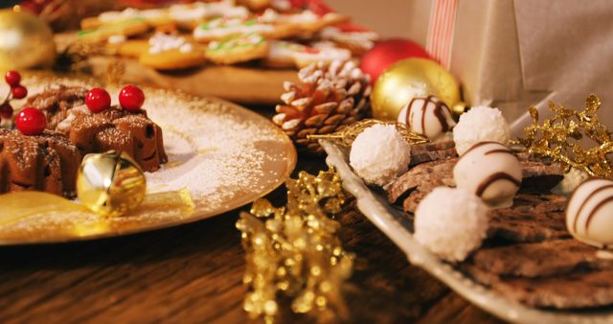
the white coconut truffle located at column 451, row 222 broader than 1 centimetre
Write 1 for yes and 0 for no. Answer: 1
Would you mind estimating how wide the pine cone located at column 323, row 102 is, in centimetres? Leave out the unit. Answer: 5.8
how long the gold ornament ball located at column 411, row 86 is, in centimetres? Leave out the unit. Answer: 5.1
